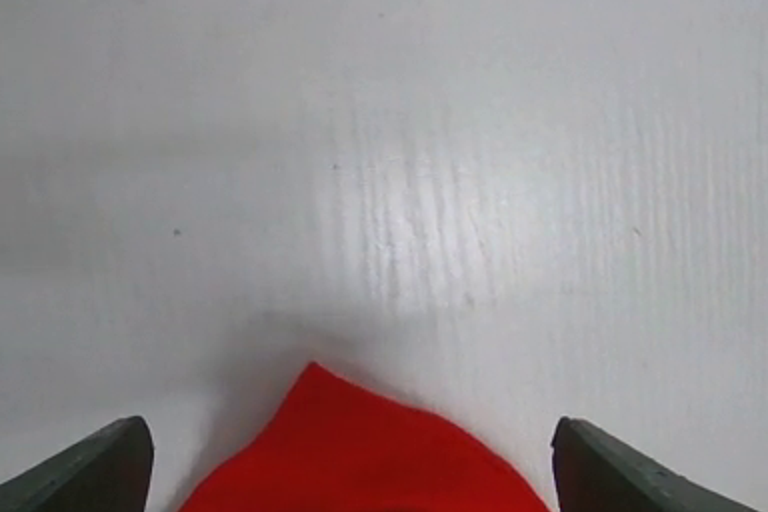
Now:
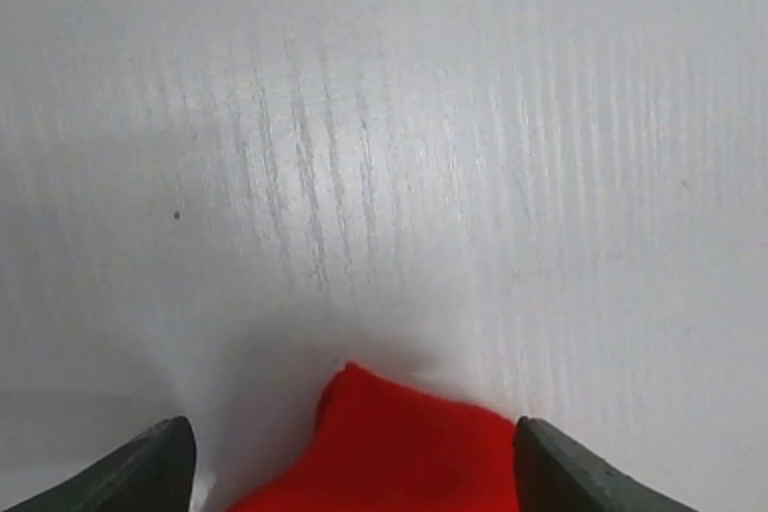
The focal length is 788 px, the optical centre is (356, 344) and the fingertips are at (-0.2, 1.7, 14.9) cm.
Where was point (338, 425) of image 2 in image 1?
[299, 414]
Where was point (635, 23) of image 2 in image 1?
[584, 91]
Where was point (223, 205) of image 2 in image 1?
[213, 227]
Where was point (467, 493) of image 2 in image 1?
[418, 483]
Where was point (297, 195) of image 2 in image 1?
[277, 222]
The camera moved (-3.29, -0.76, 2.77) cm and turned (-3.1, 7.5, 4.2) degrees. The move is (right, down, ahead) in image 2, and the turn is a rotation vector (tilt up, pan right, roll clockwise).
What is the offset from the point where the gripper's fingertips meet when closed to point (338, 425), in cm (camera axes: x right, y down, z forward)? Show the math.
Same point in image 1: (299, 414)
Lens distortion: small
Without the rotation = (299, 414) rotated by (3.1, -7.5, -4.2) degrees = (198, 380)
Parallax in x = 198 − 338 = -140 px
Pixels from centre = 198 − 356 = -158 px
Depth = (focal length × move right − pixels from centre × move ahead) / parallax = (788 × (-3.29) − (-158) × 2.77) / (-140) = (-2592.52 − (-437.66)) / (-140) = -2154.86 / (-140) = 15.4 cm
Right of the camera = (x − centre x) × depth / focal length = (338 − 356) × 15.4 / 788 = -0.4 cm
Down from the camera = (y − centre y) × depth / focal length = (425 − 344) × 15.4 / 788 = 1.6 cm
Offset = (right, down, depth) − fingertips = (-0.4, 1.6, 15.4) − (-0.2, 1.7, 14.9) = (-0.2, -0.1, 0.5) cm
Between the fingers? yes
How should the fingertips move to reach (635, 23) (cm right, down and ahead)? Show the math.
Same point in image 1: (584, 91)
Lens distortion: small
Without the rotation = (584, 91) rotated by (3.1, -7.5, -4.2) degrees = (459, 38)
Parallax in x = 459 − 635 = -176 px
Pixels from centre = 459 − 356 = 103 px
Depth = (focal length × move right − pixels from centre × move ahead) / parallax = (788 × (-3.29) − 103 × 2.77) / (-176) = (-2592.52 − 285.31) / (-176) = -2877.83 / (-176) = 16.4 cm
Right of the camera ≈ 5.9 cm
Down from the camera ≈ -6.8 cm
Offset = (right, down, depth) − fingertips = (5.9, -6.8, 16.4) − (-0.2, 1.7, 14.9) = (6.1, -8.5, 1.5) cm
Between the fingers? no
